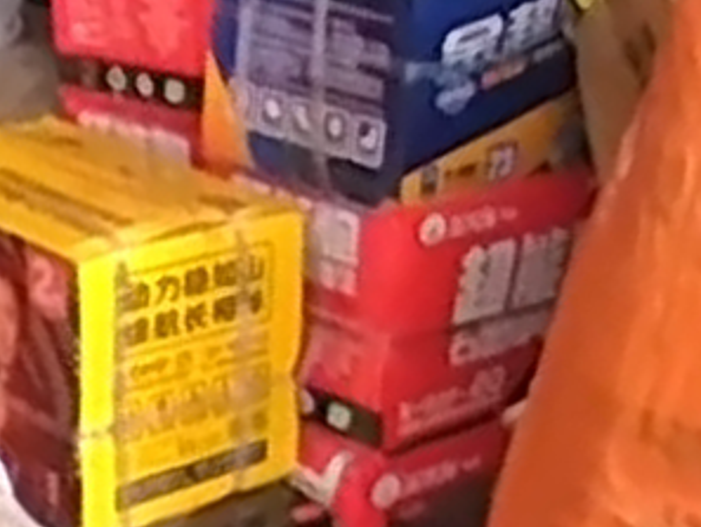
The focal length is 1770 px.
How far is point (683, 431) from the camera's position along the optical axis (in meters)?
0.902

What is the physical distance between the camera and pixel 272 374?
130.5 centimetres

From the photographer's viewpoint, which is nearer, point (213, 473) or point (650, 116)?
point (650, 116)

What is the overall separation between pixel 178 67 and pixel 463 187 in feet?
0.957

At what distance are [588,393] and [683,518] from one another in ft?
0.270

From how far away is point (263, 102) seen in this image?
4.435 ft

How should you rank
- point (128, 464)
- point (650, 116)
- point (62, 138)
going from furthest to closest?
point (62, 138) > point (128, 464) > point (650, 116)

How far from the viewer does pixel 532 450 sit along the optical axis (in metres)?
0.983

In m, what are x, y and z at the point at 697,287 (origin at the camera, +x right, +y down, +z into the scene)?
(0.173, 0.012, 0.878)

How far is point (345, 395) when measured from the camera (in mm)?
1353

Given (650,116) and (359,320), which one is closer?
(650,116)

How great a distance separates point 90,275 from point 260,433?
0.682ft

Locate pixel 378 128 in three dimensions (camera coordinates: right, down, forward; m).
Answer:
(0.021, -0.097, 1.288)

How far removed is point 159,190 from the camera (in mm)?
1325

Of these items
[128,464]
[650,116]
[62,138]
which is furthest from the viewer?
[62,138]

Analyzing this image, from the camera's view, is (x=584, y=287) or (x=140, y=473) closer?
(x=584, y=287)

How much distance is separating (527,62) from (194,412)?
36.3 cm

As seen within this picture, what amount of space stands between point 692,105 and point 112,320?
1.513ft

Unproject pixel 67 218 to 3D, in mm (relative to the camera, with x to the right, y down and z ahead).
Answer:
(-197, -31, 1247)

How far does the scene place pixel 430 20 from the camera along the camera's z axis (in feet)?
4.126

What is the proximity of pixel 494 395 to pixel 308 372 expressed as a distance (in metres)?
0.170

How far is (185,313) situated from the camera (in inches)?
48.25

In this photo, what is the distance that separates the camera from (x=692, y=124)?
0.880 metres
